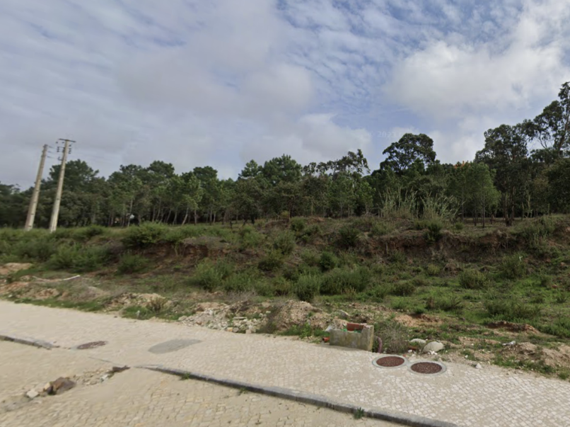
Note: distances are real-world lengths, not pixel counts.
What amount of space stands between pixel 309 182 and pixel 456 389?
2617 cm

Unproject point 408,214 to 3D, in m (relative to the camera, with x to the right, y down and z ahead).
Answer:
(7.10, 0.05, 21.32)

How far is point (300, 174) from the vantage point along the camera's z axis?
48551 millimetres

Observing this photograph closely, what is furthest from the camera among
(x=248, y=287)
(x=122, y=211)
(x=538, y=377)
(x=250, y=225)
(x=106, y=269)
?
(x=122, y=211)

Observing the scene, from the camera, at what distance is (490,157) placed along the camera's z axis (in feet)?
95.8

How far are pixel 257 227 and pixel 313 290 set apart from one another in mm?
12695

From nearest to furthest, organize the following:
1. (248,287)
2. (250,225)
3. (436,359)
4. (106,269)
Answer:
(436,359) → (248,287) → (106,269) → (250,225)

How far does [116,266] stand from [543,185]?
2477cm

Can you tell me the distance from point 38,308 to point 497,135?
94.9ft

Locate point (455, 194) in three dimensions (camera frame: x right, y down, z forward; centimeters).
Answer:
(1156, -128, 2444)

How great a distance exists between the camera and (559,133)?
26.1 meters

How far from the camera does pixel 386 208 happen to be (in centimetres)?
2243

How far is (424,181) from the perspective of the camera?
32.1 m

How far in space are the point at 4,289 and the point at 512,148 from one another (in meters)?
29.4

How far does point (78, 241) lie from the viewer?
25782mm

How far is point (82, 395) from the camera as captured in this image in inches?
230

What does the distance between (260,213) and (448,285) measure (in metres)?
26.0

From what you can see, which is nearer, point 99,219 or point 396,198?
point 396,198

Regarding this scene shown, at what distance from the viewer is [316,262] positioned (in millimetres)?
16856

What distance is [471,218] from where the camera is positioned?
3070 cm

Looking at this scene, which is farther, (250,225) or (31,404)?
(250,225)

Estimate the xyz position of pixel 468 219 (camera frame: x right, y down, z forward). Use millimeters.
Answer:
(15151, 495, 29585)

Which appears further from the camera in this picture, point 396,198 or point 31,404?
point 396,198
